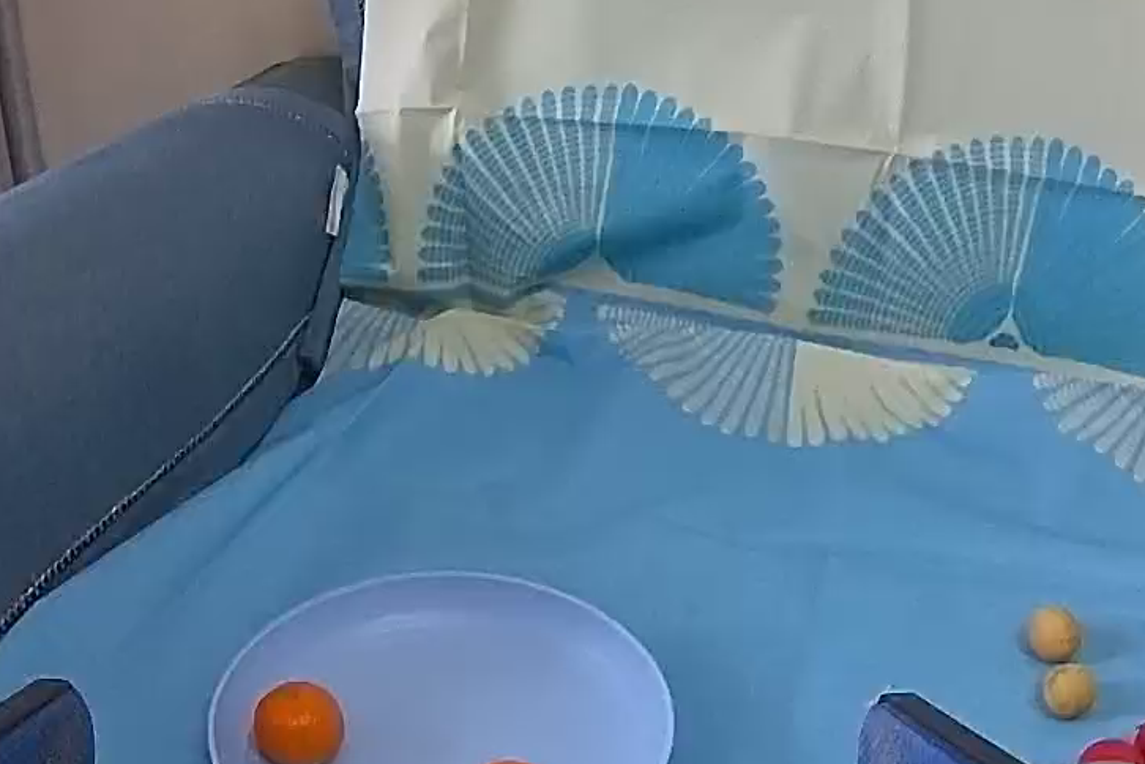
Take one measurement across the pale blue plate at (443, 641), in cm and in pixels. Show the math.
Actual span ≈ 19.4 cm
Edge pixels: (207, 735), (674, 735)
Span in pixels = 674 − 207 = 467 px
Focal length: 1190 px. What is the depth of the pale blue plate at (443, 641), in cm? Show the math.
Depth = focal length × actual span / span in pixels = 1190 × 19.4 / 467 = 49.4 cm
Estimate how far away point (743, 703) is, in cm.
51.5
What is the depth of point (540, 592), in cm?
55.2
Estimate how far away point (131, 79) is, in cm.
113.2
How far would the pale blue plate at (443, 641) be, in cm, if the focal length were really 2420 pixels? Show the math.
Depth = focal length × actual span / span in pixels = 2420 × 19.4 / 467 = 100.5 cm
